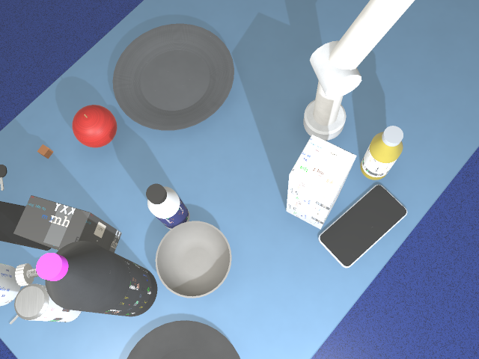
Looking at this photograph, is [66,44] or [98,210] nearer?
[98,210]

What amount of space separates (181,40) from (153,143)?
0.24 m

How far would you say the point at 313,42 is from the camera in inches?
36.68

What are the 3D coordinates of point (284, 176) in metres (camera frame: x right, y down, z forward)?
(0.084, -0.006, 0.841)

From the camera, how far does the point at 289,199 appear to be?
0.74m

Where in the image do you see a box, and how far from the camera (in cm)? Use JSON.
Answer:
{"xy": [63, 225], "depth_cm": 68.3}

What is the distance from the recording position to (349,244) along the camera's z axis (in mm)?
782

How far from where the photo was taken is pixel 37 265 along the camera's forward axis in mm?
501

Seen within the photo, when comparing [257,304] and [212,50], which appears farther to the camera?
[212,50]

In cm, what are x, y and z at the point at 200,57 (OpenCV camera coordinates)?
(-8.2, -25.5, 93.6)

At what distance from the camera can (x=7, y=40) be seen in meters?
1.77

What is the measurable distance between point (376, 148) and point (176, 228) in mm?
365

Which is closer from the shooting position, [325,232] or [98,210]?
[325,232]

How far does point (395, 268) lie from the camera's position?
4.508 ft

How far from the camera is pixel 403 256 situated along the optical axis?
138.3 centimetres

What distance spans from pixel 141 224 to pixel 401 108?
1.792 ft

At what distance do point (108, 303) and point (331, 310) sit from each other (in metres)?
0.37

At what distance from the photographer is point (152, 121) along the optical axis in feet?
2.89
